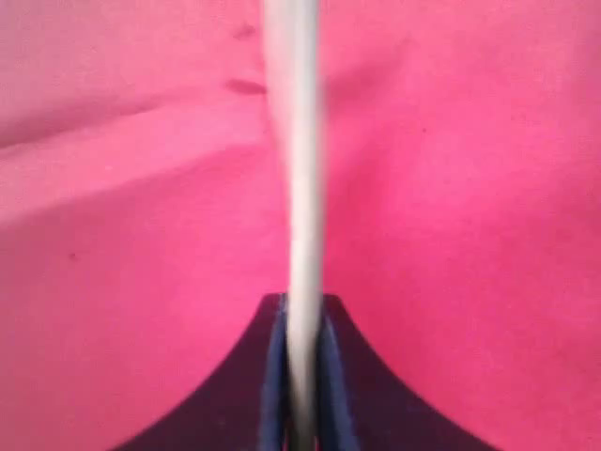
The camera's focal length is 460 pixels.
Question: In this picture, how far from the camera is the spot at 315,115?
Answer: 15.8cm

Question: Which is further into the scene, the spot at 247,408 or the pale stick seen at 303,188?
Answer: the pale stick seen at 303,188

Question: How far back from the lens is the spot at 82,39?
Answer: 15.5cm

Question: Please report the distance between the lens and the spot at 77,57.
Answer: 15.6cm

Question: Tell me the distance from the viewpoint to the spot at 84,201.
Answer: 16.3cm

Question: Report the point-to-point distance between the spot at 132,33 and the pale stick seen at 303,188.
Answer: 7.7cm

